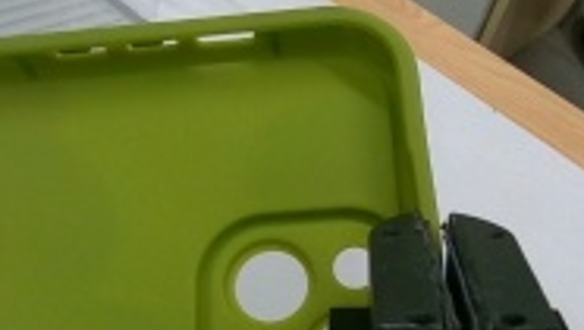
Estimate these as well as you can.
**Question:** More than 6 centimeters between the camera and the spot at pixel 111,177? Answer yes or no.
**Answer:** Yes

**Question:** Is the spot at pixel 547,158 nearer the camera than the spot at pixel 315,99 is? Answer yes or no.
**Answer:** No

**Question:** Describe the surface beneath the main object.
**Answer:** It is a white surface with a light wood-coloured strip along its edge.

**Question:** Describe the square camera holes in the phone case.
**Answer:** The holes are round, not square.

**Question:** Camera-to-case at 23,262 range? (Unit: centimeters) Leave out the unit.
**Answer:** 10.6

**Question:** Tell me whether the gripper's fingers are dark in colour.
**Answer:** Yes, they're dark.

